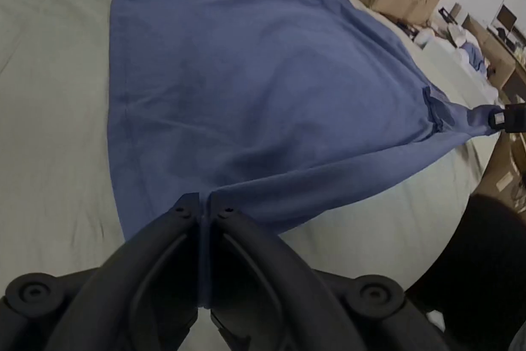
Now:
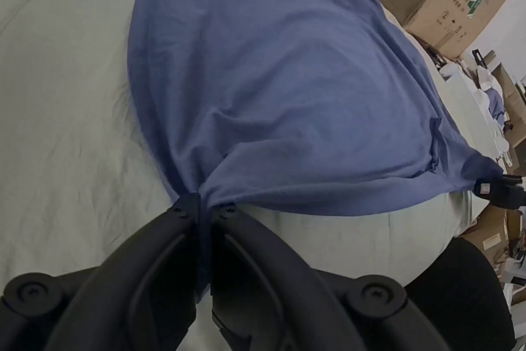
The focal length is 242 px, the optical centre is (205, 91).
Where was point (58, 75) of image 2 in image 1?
[52, 152]
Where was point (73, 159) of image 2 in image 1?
[95, 239]
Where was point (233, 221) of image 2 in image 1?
on the gripper
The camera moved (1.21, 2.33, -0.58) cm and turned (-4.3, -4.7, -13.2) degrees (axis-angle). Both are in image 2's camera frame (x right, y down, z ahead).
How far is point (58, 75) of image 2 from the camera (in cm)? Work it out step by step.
Match in image 1: (52, 152)
Lens distortion: too large to triangulate
Depth by eye ≈ 19.2 cm
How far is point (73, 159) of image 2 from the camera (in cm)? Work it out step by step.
Match in image 1: (95, 239)
Lens distortion: too large to triangulate
Depth by eye ≈ 15.5 cm
